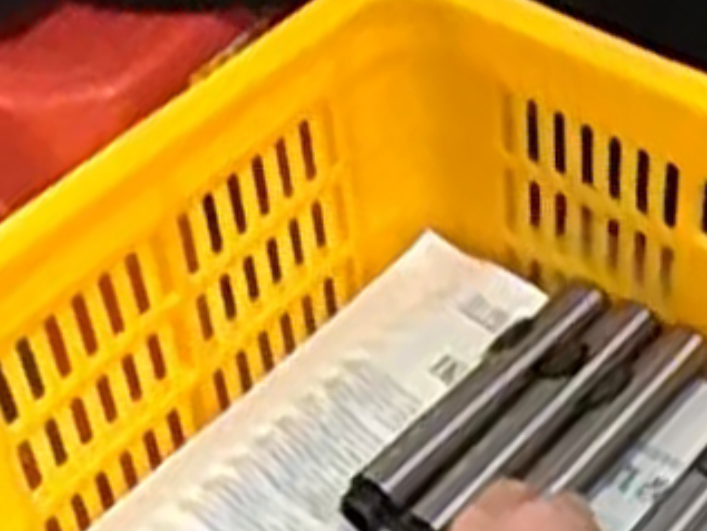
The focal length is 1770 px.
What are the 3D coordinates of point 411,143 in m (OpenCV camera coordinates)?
(0.025, -0.053, 0.774)

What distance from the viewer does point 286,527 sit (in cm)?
70.6

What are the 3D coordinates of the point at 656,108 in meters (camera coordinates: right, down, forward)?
(0.121, -0.063, 0.704)

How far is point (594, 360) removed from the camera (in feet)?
2.405

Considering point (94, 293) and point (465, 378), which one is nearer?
point (94, 293)

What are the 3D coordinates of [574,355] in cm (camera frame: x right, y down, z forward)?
(9.2, 3.8, 73.6)

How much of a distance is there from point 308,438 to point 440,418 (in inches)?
2.16

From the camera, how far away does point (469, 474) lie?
0.707 metres

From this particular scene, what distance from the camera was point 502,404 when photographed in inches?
28.68

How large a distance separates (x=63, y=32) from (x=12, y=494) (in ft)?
1.264

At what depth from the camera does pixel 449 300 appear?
78.9 centimetres

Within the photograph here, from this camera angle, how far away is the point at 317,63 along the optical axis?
0.728m

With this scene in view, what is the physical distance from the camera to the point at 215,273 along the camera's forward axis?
728 millimetres

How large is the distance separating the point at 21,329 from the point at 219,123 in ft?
0.369

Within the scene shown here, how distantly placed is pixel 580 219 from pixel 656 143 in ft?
0.206

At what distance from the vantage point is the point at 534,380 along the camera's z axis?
732 millimetres

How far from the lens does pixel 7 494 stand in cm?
68.7

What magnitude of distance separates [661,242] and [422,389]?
4.71 inches

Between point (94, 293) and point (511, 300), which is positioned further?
point (511, 300)

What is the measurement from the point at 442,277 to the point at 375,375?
6.7 centimetres
